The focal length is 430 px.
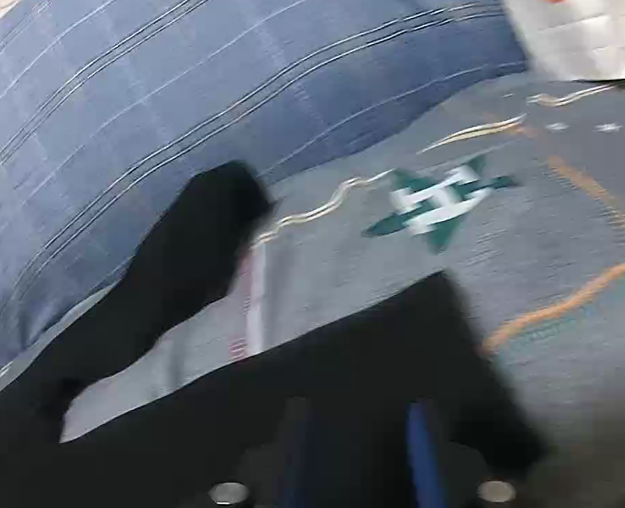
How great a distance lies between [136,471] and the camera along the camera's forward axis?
199mm

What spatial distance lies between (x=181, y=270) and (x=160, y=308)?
0.034 m

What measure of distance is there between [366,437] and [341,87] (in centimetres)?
40.4

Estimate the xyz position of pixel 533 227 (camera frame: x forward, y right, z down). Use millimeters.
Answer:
(216, 123, -17)

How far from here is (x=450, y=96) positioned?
47.7 centimetres

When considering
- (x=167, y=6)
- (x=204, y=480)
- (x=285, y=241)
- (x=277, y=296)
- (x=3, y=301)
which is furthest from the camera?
(x=3, y=301)

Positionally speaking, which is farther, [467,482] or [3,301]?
[3,301]

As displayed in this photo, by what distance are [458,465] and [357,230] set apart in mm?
217

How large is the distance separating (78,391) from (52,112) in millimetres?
362

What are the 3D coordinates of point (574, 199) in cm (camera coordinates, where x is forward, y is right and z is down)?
(21.7, 15.3, -3.6)

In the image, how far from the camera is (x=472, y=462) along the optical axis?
8.1 cm

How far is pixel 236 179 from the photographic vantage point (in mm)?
366

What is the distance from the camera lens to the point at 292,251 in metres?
0.308

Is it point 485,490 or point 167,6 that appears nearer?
point 485,490

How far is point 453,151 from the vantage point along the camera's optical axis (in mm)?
321

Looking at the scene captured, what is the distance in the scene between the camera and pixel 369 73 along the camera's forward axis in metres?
0.464

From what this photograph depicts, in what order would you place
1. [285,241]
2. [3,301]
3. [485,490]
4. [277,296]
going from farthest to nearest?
[3,301] → [285,241] → [277,296] → [485,490]

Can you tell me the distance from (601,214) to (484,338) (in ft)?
0.348

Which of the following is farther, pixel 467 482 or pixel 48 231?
pixel 48 231

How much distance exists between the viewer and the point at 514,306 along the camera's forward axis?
187mm

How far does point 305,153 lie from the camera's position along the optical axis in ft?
1.617

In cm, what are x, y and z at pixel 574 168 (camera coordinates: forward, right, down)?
(23.7, 16.9, -6.1)

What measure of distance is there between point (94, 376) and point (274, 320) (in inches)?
6.74
